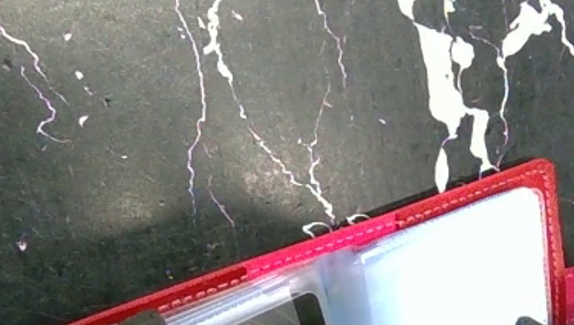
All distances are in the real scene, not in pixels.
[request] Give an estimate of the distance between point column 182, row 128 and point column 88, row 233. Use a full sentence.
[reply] Between point column 182, row 128 and point column 88, row 233, the distance is 31mm.
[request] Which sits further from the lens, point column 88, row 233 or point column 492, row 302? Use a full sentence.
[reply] For point column 492, row 302 versus point column 88, row 233, the deeper object is point column 492, row 302.
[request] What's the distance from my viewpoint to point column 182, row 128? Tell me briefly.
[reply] Measured from the camera, point column 182, row 128 is 155mm away.
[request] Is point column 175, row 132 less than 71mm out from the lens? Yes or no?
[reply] No
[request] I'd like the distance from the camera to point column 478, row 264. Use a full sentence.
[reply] Judging by eye, point column 478, row 264 is 183mm from the camera.
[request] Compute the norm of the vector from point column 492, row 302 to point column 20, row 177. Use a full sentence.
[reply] In the real scene, point column 492, row 302 and point column 20, row 177 are separated by 129mm, point to point.
